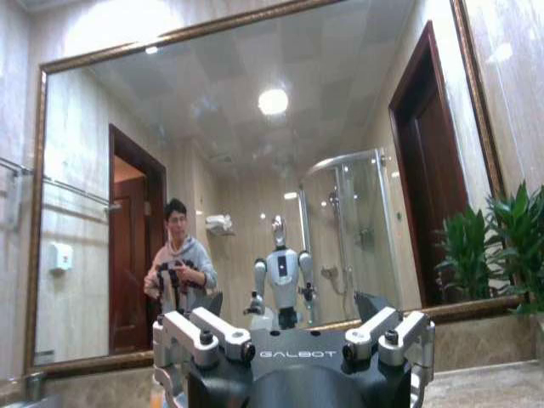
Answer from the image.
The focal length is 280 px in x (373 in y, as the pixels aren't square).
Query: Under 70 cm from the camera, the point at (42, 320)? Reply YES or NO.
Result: NO
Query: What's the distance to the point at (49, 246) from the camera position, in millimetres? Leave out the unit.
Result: 1352
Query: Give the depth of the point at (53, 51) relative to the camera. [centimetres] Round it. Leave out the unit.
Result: 141
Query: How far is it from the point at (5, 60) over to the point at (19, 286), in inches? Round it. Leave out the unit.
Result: 32
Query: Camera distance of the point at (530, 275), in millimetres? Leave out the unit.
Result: 767
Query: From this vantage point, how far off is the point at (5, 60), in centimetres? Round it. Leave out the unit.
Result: 131
